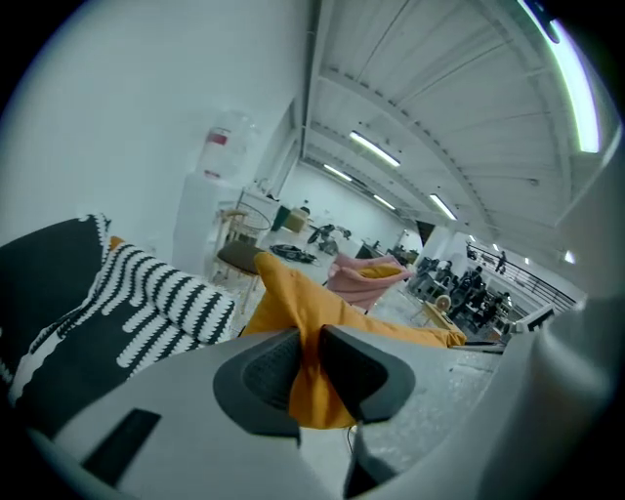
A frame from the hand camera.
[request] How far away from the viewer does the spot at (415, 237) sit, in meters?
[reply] 5.28 m.
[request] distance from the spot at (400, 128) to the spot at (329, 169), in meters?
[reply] 3.21 m.
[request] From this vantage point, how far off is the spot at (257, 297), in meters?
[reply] 1.34 m.
